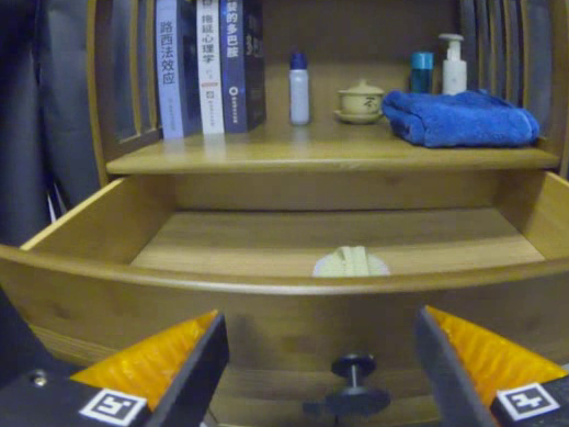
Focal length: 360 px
Question: Is the point at (x=86, y=92) nearer to the camera than the point at (x=55, y=223), or the other way round?
Answer: The point at (x=55, y=223) is closer to the camera.

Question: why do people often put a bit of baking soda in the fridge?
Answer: it helps soak up bad smells.

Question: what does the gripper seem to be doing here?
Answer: opening or closing a drawer

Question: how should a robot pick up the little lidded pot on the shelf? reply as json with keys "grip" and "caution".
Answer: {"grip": "hold it gently around the body, not by the lid", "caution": "keep it upright so the lid doesn't slide off"}

Question: So how far away from us is the point at (x=195, y=138) in this picture in cm?
Answer: 49.7 cm, roughly.

Question: Distance from camera: which is greater, the drawer located at (x=338, y=300) or the point at (x=231, y=141)?
Answer: The more distant is the point at (x=231, y=141).

Question: The point at (x=248, y=280) is less than 26 cm from camera, true? Answer yes or no.
Answer: Yes.

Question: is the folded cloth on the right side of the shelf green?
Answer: no, the cloth is blue.

